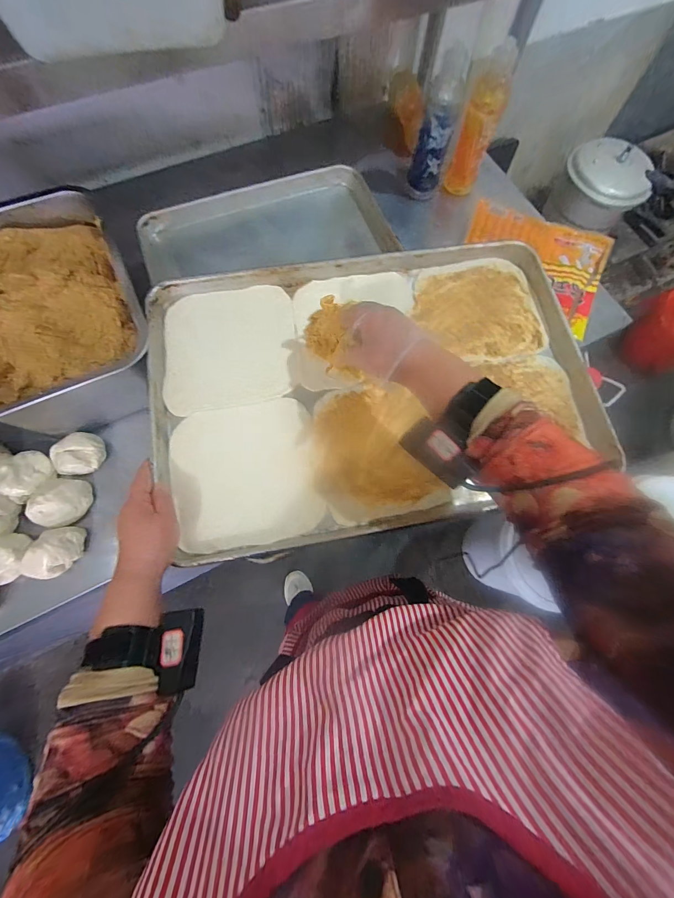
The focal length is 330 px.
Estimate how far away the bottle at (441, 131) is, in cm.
66.8
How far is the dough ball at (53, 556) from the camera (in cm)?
48.6
